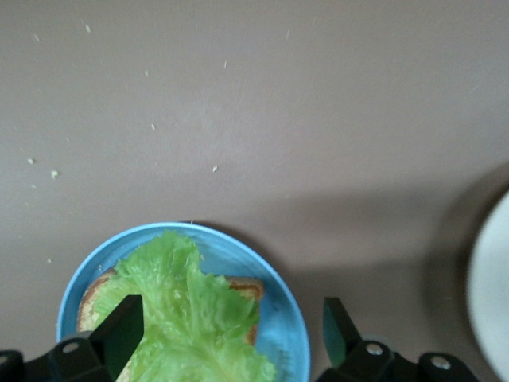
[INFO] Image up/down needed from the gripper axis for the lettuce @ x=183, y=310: down
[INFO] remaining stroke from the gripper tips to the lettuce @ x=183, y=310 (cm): 5.3
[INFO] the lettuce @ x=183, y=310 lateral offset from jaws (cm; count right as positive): -4.1
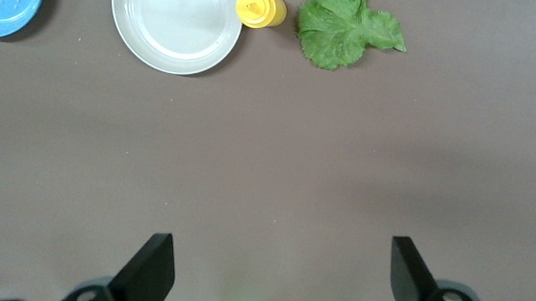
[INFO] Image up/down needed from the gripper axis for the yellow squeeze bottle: up
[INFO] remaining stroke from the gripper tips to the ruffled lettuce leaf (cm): 41.9
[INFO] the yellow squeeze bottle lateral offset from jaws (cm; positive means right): -4.4
